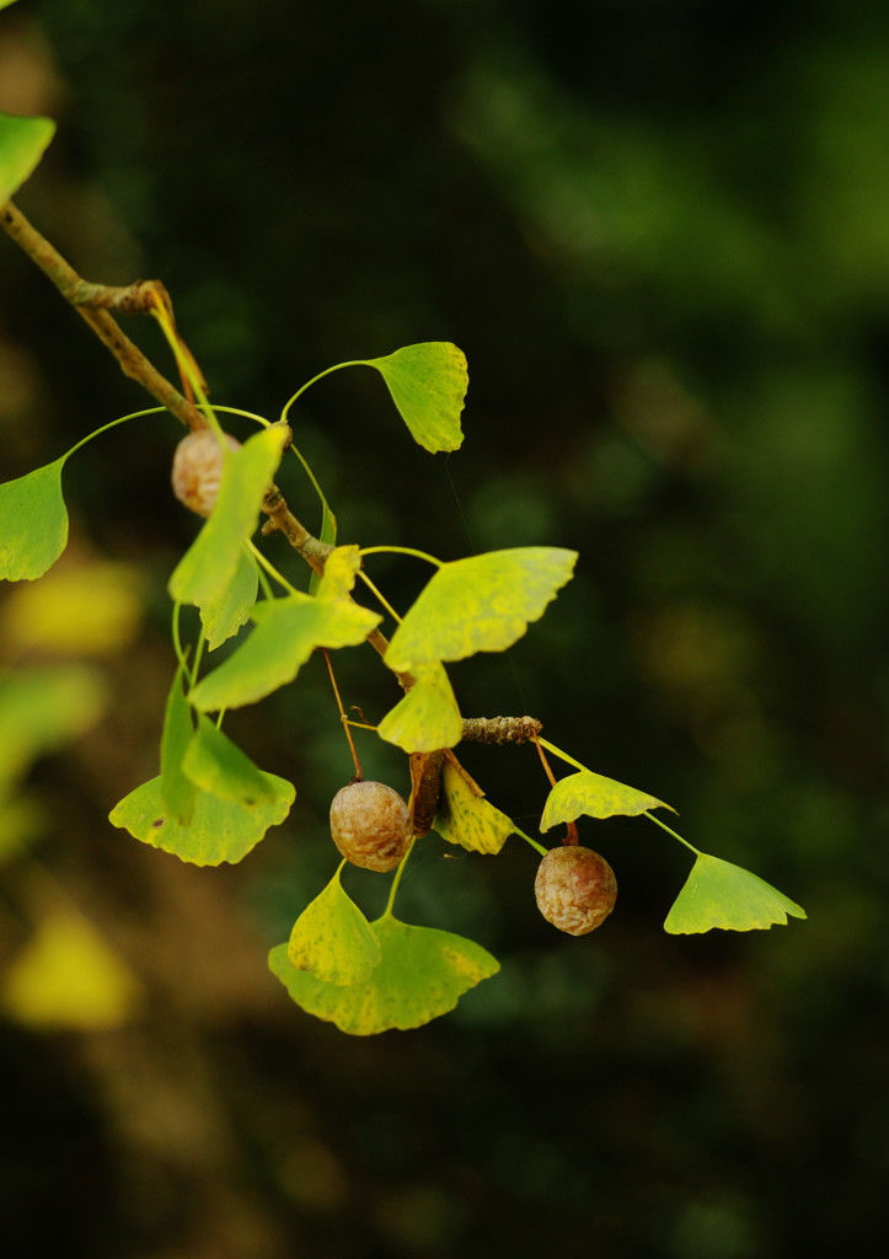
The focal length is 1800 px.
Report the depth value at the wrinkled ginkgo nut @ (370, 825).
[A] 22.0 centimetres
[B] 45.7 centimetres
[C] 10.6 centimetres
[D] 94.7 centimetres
[B] 45.7 centimetres
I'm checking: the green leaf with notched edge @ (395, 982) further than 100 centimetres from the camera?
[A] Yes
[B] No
[B] No
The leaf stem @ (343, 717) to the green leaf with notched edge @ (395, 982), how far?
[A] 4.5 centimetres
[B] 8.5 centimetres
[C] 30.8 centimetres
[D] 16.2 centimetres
[B] 8.5 centimetres
